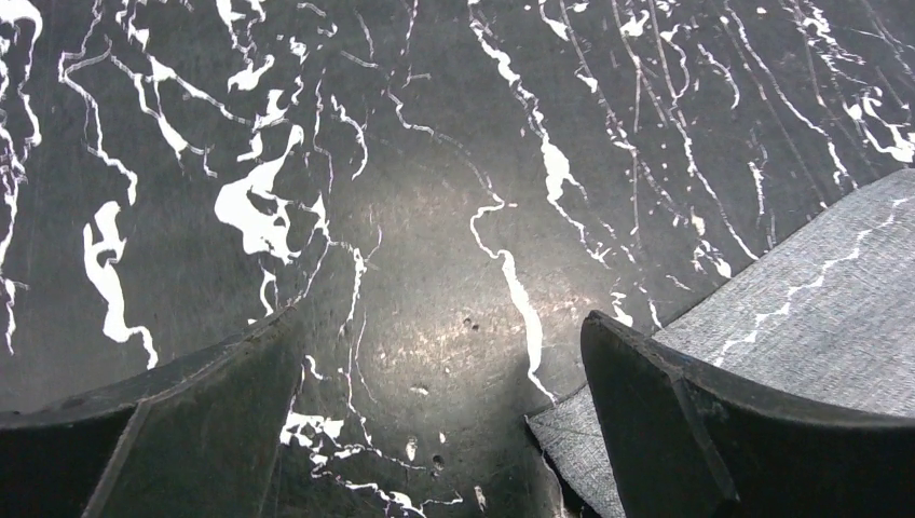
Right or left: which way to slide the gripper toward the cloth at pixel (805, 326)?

right

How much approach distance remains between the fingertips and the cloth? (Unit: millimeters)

20 millimeters

